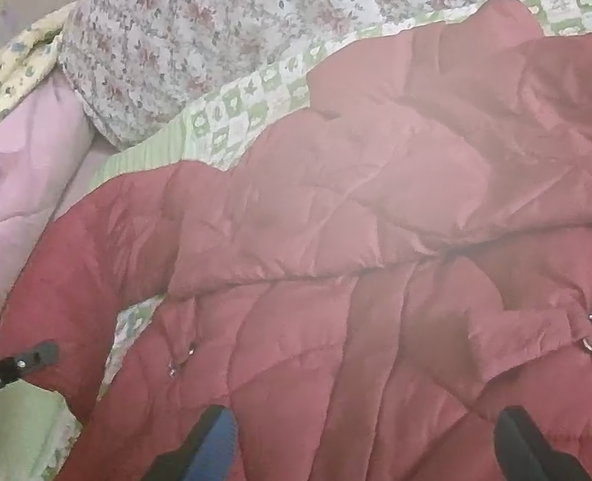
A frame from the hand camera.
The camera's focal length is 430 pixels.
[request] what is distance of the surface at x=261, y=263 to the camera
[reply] Roughly 305mm.
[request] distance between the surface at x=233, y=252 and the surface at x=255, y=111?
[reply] Roughly 334mm.
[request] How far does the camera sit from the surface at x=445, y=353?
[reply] Roughly 190mm.
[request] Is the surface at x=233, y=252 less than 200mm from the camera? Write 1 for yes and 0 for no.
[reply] 0
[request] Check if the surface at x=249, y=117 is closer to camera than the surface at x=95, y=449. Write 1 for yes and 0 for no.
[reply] 0
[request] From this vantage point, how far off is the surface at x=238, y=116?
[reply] Roughly 622mm.
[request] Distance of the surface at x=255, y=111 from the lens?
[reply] Roughly 601mm.
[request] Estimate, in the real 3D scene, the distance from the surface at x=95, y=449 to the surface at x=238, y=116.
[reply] Roughly 487mm.
